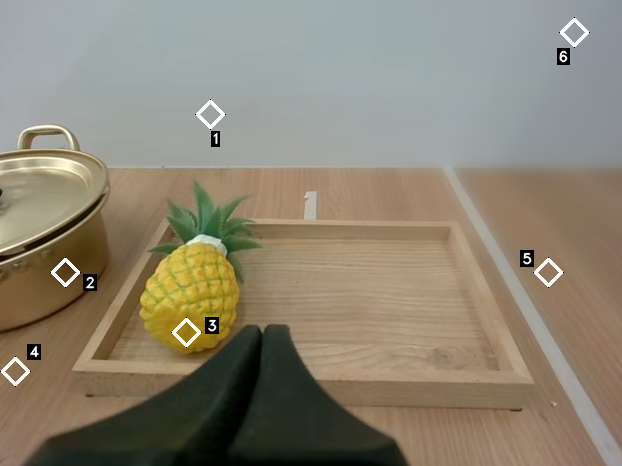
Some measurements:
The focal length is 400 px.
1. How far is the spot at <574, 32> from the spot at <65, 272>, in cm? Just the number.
50.5
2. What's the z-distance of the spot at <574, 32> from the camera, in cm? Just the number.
39.0
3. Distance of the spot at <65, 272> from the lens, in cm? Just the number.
27.9
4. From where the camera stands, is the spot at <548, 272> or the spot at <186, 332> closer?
spot at <186, 332>
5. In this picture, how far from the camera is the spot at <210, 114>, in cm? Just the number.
44.8
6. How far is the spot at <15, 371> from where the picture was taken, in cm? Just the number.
25.1
